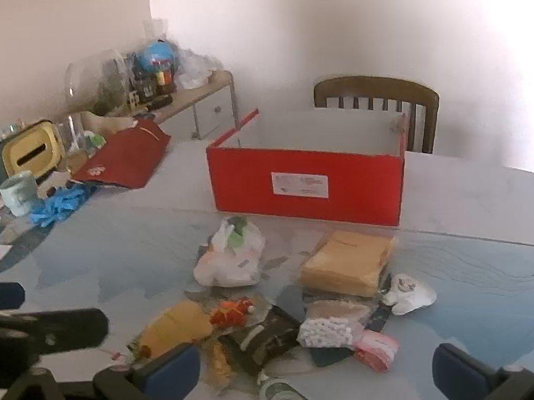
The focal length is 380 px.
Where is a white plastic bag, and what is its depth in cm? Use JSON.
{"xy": [231, 256], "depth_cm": 41.6}
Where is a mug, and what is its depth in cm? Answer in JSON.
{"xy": [18, 194], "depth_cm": 59.2}
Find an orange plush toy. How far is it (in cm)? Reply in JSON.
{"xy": [177, 326], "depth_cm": 33.4}
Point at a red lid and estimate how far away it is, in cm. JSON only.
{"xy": [126, 158], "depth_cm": 70.9}
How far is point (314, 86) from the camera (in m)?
1.27
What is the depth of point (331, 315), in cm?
34.8
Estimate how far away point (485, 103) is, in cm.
120.2
